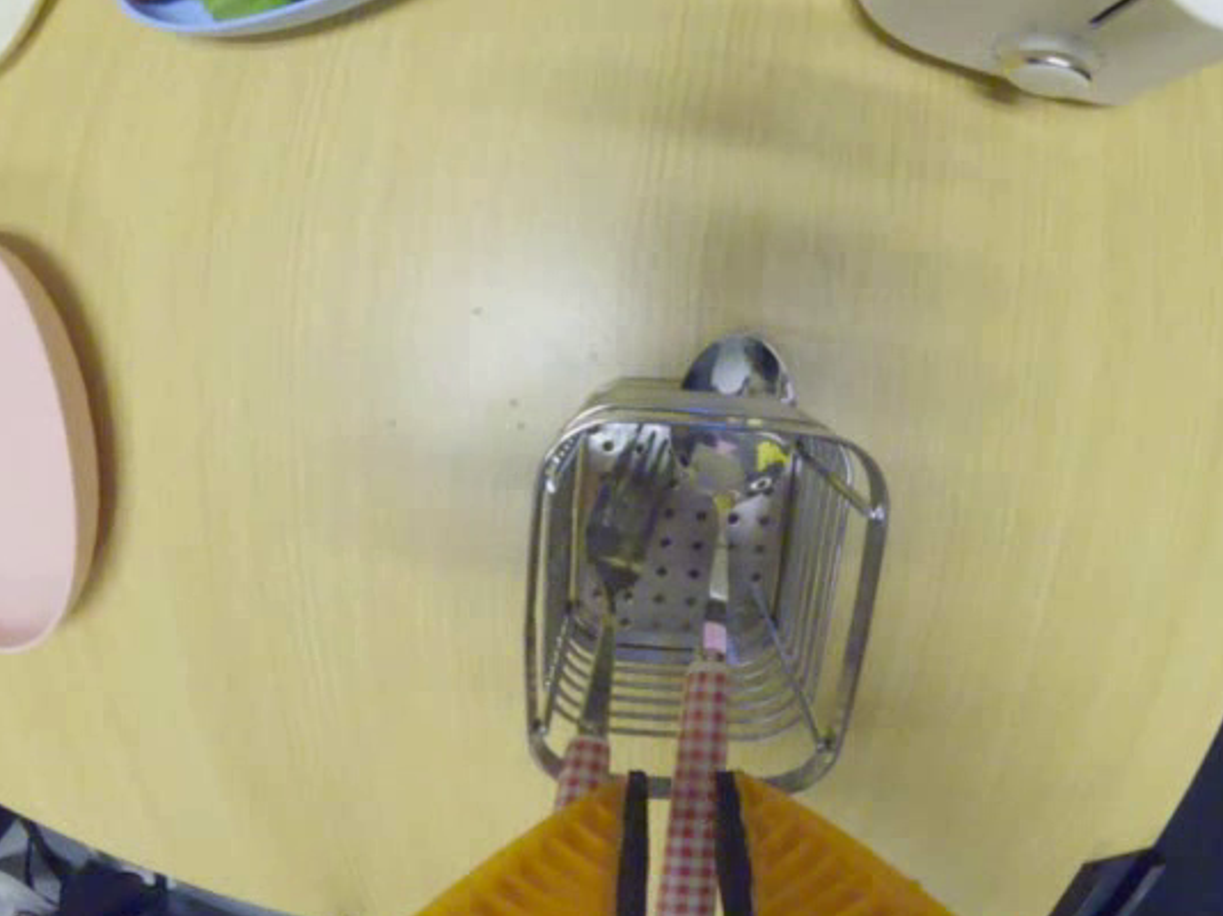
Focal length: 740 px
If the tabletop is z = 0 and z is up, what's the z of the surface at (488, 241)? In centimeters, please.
0.0 centimetres
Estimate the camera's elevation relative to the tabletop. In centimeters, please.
25.0 centimetres
